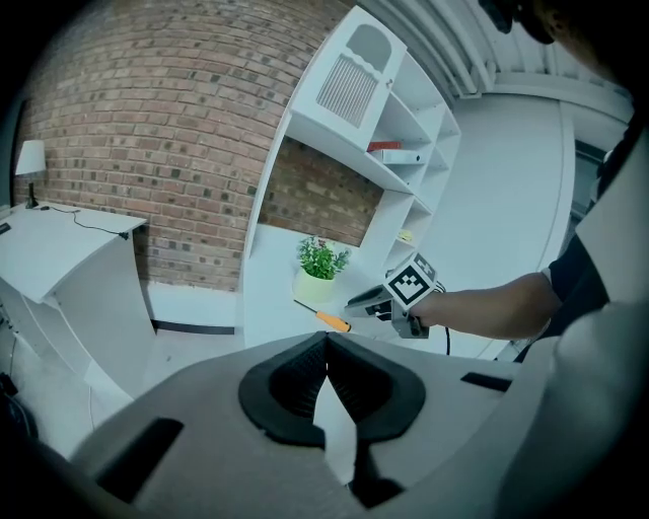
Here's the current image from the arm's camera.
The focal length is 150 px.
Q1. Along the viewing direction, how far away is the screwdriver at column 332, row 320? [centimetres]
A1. It's 37.7 cm away.

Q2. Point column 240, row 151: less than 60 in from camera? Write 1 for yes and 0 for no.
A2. 1

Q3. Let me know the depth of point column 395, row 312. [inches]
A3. Looks like 9.9 in.

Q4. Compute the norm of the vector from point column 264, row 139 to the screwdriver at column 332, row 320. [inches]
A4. Looks like 31.7 in.

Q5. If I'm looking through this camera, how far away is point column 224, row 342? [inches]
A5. Close to 34.0 in.

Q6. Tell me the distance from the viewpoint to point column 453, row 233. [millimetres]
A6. About 960 mm.

